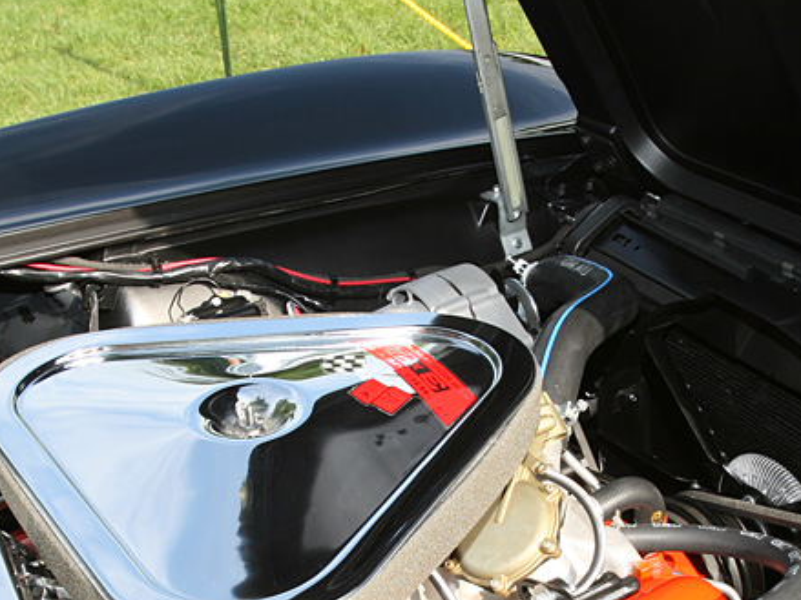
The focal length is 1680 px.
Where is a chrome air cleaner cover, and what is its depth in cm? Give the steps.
Location: (256, 478)
Edge pixels: (13, 506), (530, 438)
Apparent size = √((530 − 13)² + (506 − 438)²) = 521 px
Physical size ≈ 35.3 cm
Distance = focal length × physical size / apparent size = 1680 × 35.3 / 521 = 113.8 cm
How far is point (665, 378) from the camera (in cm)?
147.8
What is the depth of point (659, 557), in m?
1.423
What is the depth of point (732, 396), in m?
1.487
